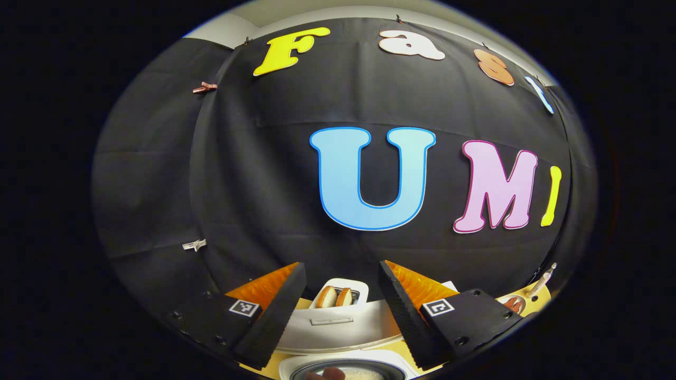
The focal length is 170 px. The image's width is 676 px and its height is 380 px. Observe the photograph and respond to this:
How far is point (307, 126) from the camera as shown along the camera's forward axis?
43.2 centimetres

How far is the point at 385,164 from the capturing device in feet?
1.350

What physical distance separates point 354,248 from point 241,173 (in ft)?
1.477

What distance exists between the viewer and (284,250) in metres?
0.515

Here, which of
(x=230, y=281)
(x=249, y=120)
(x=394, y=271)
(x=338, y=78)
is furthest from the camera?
(x=230, y=281)

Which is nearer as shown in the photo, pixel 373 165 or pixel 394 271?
pixel 394 271

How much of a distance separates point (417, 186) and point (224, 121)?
0.701 metres

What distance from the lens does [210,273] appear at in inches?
19.58

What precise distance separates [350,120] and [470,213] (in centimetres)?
44.2

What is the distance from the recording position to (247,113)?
0.456 meters

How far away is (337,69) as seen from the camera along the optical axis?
384 mm

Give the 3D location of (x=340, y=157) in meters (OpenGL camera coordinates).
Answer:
(0.002, 0.112, -0.430)

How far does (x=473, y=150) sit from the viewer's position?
336 millimetres

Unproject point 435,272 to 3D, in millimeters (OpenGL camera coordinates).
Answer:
(294, -268, -403)

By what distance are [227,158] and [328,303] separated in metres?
0.590

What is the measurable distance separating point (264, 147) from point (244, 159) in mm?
88

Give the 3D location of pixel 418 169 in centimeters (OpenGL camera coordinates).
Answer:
(20.0, 7.4, -39.3)

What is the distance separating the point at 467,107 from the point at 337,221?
1.784 ft

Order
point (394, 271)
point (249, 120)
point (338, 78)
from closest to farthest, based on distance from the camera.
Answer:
point (394, 271) < point (338, 78) < point (249, 120)

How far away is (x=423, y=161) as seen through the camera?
0.386 metres

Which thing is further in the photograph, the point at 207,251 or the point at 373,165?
the point at 207,251

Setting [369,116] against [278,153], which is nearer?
[369,116]

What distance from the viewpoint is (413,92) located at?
354 millimetres
